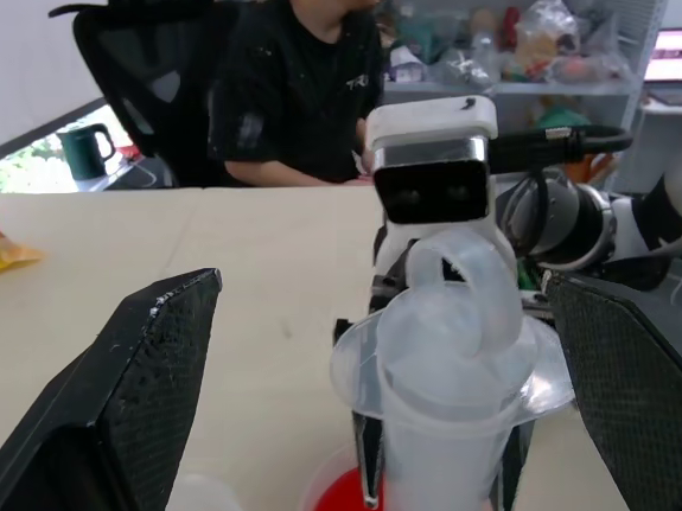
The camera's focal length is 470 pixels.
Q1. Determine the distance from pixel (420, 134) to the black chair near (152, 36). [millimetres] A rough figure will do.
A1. 1032

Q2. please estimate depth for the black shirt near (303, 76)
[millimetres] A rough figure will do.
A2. 906

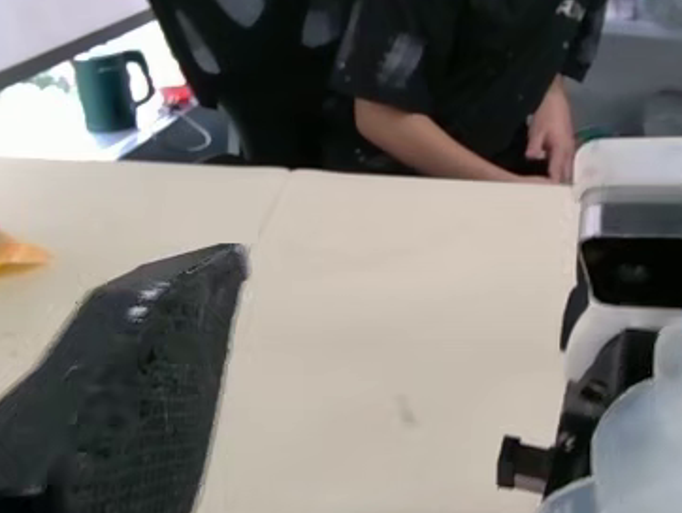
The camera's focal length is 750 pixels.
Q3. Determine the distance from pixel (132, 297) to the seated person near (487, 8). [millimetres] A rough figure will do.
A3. 970

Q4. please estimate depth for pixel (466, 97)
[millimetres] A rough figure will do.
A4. 1032

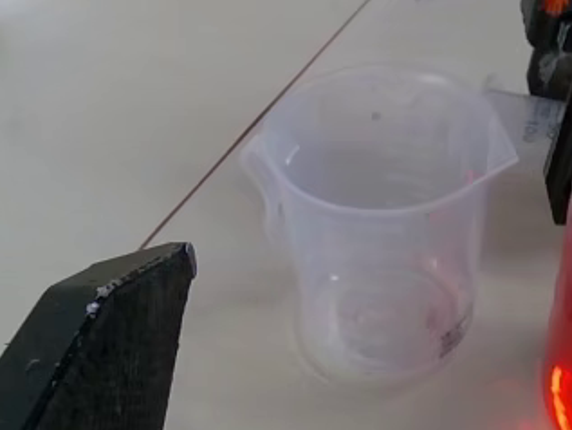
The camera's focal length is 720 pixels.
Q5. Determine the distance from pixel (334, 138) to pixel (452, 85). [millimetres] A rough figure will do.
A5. 44

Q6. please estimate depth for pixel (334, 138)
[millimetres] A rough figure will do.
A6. 242

